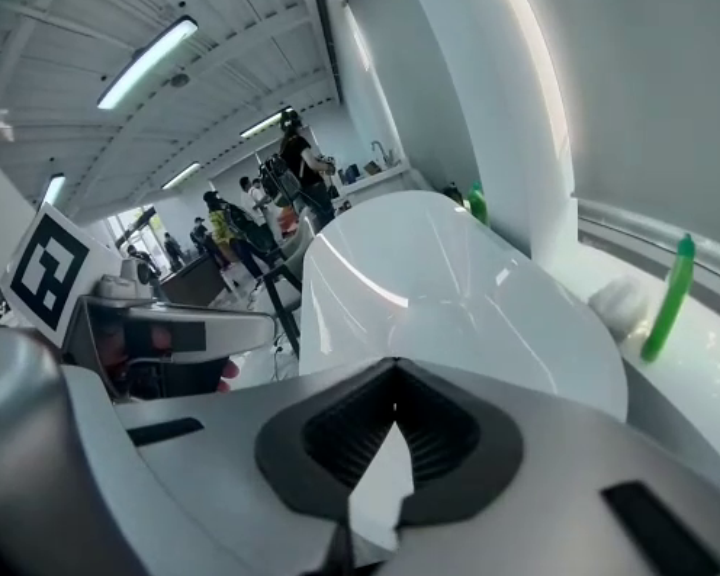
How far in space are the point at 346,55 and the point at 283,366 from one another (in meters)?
3.246

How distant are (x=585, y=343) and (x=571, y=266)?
33.0cm

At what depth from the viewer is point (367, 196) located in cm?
133.7

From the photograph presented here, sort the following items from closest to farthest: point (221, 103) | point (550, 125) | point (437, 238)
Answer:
point (550, 125) → point (437, 238) → point (221, 103)

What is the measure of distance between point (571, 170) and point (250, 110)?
16.144ft

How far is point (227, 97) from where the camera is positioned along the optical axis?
2536mm

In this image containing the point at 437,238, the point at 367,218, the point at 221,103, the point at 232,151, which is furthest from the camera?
the point at 232,151

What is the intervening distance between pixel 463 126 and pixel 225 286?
13.318 ft

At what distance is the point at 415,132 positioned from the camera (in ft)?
4.262

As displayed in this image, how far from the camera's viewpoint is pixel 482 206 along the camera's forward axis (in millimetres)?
759

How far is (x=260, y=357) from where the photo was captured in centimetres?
157.8

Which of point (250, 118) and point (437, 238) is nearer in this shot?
point (437, 238)

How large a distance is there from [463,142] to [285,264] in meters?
1.007

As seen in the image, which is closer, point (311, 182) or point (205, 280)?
point (311, 182)

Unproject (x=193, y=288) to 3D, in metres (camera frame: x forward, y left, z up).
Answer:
(2.924, 2.439, -0.065)

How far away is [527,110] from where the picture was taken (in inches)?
11.82

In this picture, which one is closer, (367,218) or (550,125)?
(550,125)

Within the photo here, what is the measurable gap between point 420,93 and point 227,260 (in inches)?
194.89

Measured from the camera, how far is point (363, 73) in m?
1.543

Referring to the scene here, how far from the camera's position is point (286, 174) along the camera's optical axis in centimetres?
155.1

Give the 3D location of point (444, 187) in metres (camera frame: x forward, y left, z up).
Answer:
(1.259, -0.546, 0.650)

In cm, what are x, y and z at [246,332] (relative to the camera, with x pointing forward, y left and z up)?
(14.6, 7.8, -3.2)

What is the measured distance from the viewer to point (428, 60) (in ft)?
2.258
